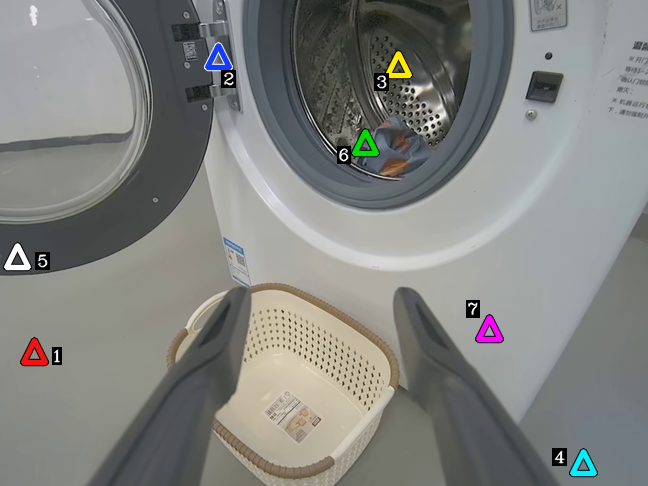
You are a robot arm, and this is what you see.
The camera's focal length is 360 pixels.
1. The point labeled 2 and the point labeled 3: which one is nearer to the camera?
Closer: the point labeled 2
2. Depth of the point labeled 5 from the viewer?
Estimated at 0.412 metres.
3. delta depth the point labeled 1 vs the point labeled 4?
About 0.162 metres.
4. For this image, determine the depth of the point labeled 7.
It's roughly 0.388 metres from the lens.
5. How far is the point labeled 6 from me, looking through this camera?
Around 0.525 metres.
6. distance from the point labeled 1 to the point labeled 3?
They're about 0.856 metres apart.
